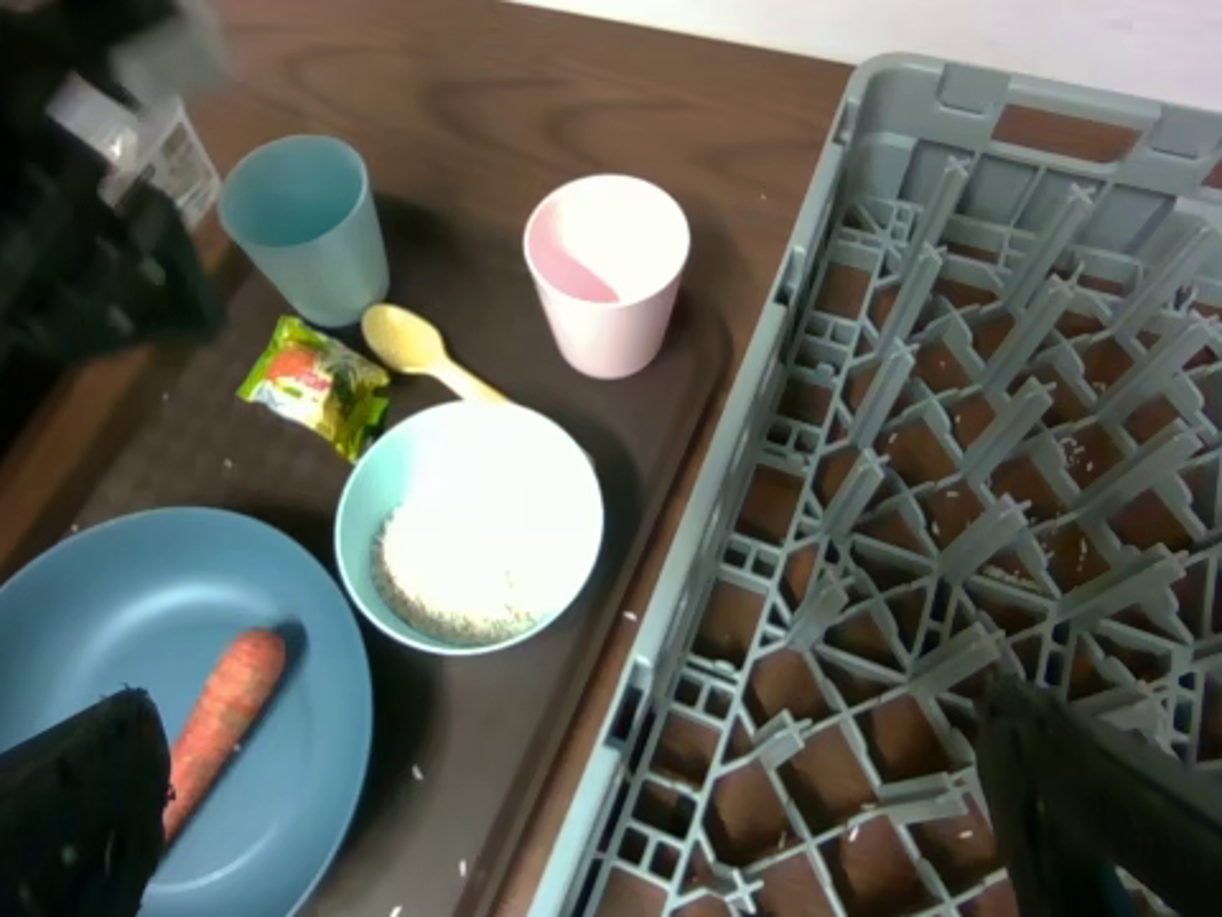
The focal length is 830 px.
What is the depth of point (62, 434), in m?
0.464
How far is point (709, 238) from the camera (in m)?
0.484
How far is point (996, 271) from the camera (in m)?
0.435
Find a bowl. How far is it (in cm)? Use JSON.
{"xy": [487, 469], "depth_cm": 40.9}
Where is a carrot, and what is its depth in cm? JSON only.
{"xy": [248, 671], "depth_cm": 36.7}
